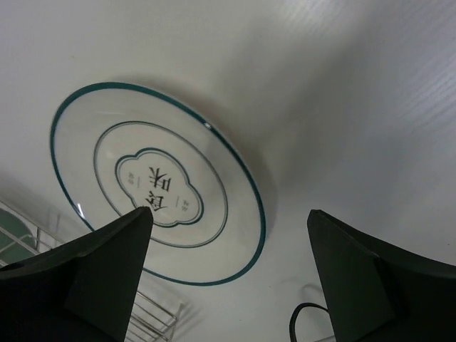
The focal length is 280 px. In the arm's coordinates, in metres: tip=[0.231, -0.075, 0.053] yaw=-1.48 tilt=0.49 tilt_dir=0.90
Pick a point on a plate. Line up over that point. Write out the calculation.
Plate: pixel (130, 147)
Going straight down, the gripper lands at: (260, 162)
Gap right in the picture ≈ -0.111 m
Gap up in the picture ≈ -0.004 m
Picture right, in the arm's axes = (cos(yaw), sin(yaw)) = (cos(-1.48), sin(-1.48)) = (0.091, -0.996)
Picture up, in the arm's axes = (-sin(yaw), cos(yaw)) = (0.996, 0.091)
Move = gap right × picture right + gap up × picture up = -0.111 × (0.091, -0.996) + (-0.004) × (0.996, 0.091) = (-0.014, 0.110) m
New position = tip + move = (0.231, -0.075) + (-0.014, 0.110) = (0.217, 0.035) m
Distance to move = √((-0.014)² + 0.110²) = 0.111 m
Lined up before the move (within 0.02 m)? 0.111 ≥ 0.02, so no
